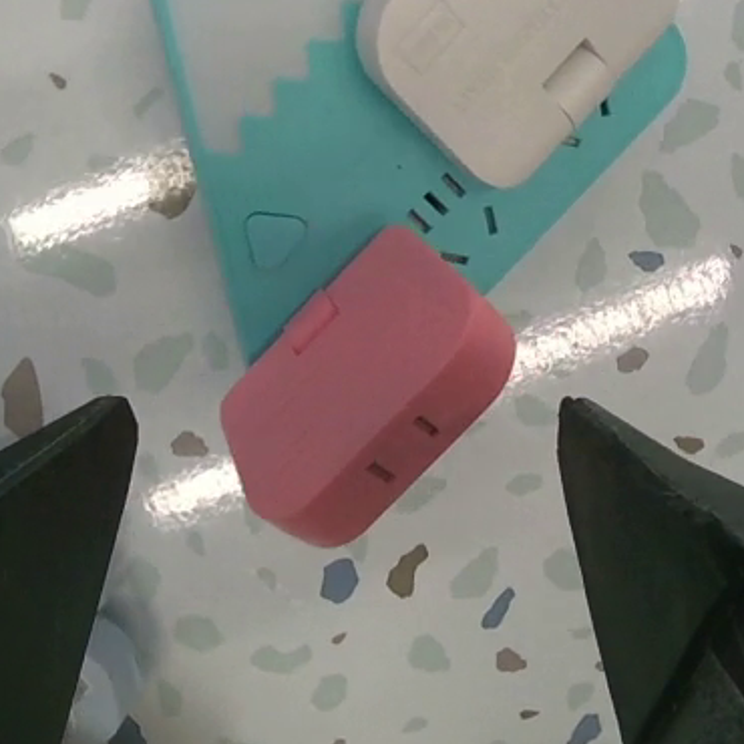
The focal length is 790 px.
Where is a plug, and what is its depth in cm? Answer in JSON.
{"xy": [395, 358], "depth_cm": 15.7}
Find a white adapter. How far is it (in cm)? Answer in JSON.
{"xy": [509, 21], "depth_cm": 16.8}
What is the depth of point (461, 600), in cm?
25.5
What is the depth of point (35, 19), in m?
0.215
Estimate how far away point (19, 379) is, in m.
0.232
